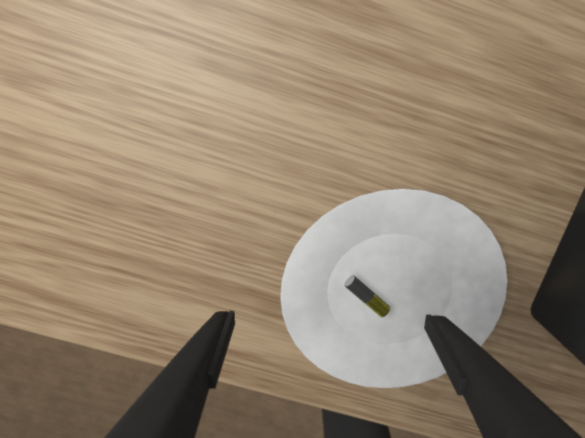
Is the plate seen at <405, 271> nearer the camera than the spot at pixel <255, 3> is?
no
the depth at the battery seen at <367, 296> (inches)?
13.8in
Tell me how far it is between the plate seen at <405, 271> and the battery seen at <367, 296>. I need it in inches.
1.8in
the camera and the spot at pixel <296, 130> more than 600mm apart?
no
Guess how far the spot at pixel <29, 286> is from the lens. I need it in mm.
373mm
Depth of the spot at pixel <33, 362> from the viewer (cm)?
140.5cm
